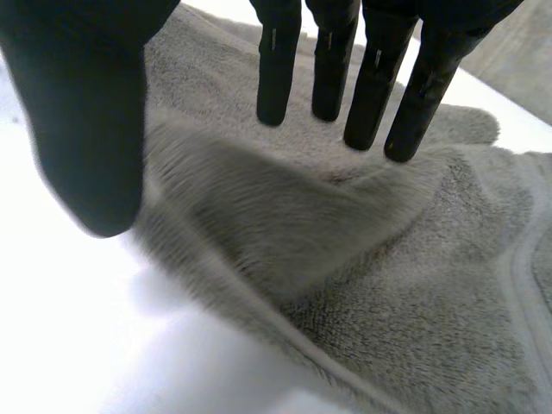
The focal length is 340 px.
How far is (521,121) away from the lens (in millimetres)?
514

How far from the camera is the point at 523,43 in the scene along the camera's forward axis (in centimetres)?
54.1

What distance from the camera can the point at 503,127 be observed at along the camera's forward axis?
1.554 ft

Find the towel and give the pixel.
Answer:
[413,292]

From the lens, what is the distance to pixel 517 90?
56.3cm

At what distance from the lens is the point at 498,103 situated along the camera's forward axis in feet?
1.760

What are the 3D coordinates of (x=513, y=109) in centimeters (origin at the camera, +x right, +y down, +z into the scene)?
(38.5, -15.1, 53.9)

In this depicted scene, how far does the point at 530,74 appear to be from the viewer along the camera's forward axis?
54.4 cm

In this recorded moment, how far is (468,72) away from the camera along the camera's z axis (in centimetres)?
61.0

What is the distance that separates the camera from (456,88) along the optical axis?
52.9 centimetres
